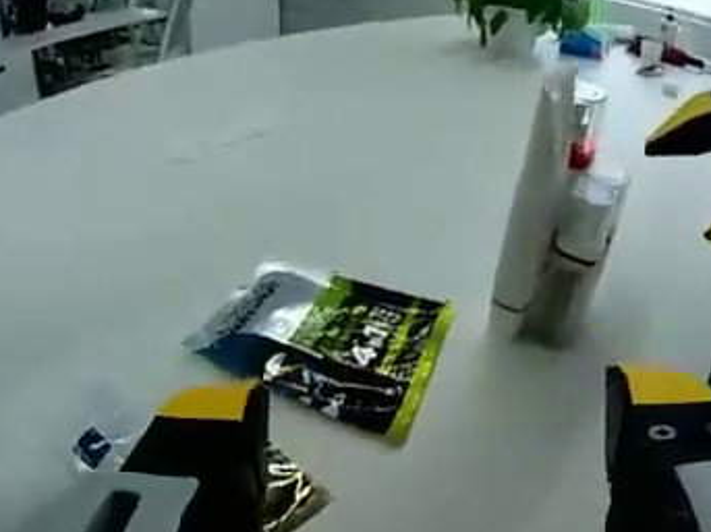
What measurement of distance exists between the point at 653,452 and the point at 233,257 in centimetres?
35.2

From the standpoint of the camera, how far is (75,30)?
185.8 cm

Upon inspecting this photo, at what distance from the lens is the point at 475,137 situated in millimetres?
560

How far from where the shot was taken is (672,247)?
0.357 metres

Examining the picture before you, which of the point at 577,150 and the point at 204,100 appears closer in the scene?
the point at 577,150

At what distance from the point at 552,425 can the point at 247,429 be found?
21.4 cm

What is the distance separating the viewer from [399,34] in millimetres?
1149

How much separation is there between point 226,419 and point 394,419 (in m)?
0.178

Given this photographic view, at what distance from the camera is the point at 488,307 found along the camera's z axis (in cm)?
32.3

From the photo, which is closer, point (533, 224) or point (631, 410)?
point (631, 410)

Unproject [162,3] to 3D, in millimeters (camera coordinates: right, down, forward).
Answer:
(-1478, -1772, 2534)

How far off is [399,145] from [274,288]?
0.288 m

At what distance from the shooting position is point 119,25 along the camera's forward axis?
1.903 metres

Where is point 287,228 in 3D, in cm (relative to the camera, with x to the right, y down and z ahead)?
(-6.4, -3.4, 41.0)

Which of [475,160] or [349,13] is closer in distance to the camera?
[475,160]

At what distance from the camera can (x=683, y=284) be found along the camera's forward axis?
12.42 inches

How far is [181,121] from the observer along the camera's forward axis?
0.630 metres

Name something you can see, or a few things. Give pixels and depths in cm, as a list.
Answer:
- counter [162, 193]: 46.0 cm
